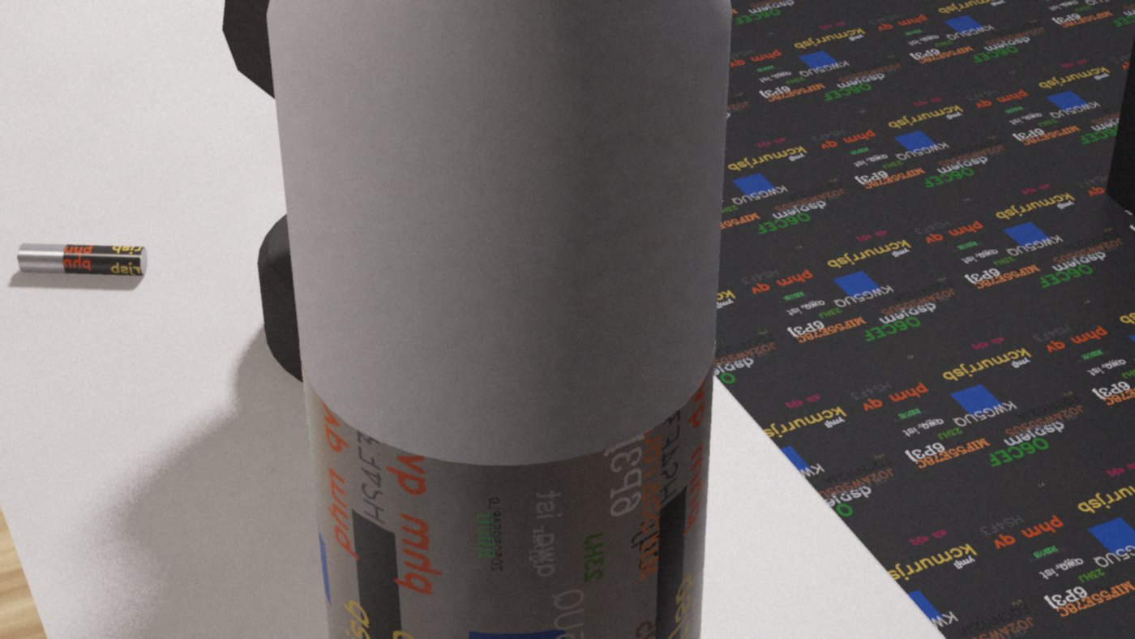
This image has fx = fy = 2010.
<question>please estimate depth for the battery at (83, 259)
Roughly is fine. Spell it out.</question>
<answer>seven hundred eleven millimetres</answer>
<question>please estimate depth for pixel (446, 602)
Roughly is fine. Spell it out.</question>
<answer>four hundred seventeen millimetres</answer>
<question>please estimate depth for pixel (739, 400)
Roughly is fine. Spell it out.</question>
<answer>two thousand eighty-five millimetres</answer>
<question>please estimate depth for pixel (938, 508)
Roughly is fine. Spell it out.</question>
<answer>one thousand nine hundred forty-nine millimetres</answer>
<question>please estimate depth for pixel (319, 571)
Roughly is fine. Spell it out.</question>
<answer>five hundred ninety-four millimetres</answer>
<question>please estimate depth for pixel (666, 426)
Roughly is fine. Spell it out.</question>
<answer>four hundred six millimetres</answer>
